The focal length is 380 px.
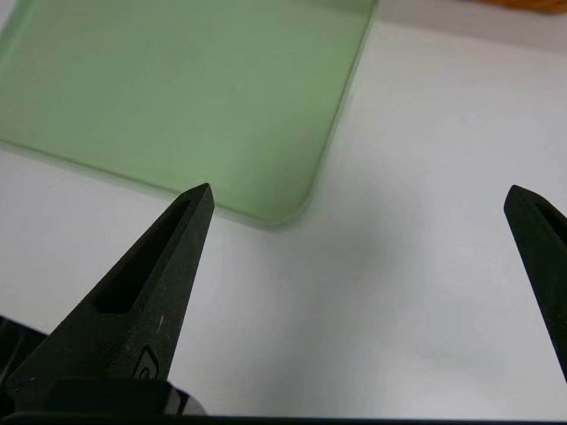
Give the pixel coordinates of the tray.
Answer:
(179,106)

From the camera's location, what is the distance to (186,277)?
0.331ft

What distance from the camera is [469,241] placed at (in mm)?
289

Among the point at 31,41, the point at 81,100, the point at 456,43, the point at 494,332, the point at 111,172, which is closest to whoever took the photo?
the point at 494,332

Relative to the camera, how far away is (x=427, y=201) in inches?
11.99

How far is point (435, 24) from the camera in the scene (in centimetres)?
34.9

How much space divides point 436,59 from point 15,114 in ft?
1.375

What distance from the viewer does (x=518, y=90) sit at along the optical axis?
31.5 centimetres

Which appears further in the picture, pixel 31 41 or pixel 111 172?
pixel 31 41

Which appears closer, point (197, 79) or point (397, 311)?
point (397, 311)

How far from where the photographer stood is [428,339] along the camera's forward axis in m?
0.276

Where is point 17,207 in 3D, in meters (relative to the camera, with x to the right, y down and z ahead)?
(-0.248, -0.005, 0.387)

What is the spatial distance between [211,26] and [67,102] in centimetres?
16.2

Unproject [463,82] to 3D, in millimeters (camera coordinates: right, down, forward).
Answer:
(161, -116, 327)

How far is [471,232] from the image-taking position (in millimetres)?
291

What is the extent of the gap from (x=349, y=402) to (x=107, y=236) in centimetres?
24.9

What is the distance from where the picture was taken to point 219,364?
0.306m

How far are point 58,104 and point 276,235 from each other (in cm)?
26.8
